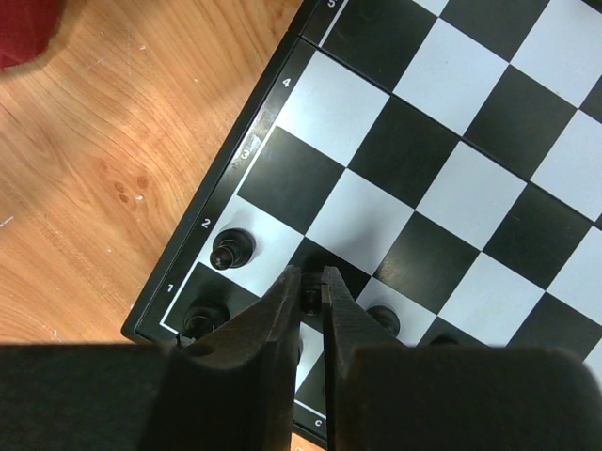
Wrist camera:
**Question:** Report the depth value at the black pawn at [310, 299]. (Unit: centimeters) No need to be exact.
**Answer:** 15cm

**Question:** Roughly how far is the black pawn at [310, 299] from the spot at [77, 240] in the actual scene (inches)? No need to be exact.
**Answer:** 4in

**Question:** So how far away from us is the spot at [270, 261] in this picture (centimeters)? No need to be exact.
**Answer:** 16cm

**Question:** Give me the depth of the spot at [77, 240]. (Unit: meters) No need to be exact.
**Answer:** 0.19m

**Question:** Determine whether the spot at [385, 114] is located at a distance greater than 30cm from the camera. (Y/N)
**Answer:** N

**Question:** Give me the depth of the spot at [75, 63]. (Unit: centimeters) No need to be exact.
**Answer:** 18cm

